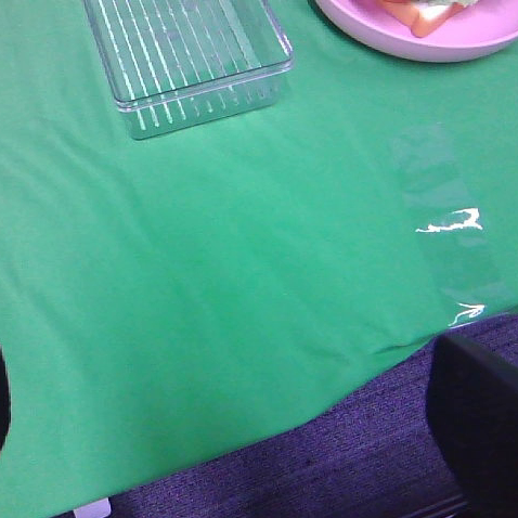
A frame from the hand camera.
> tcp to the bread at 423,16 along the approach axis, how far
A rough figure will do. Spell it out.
Thirty-seven centimetres
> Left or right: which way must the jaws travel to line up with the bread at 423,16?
Right
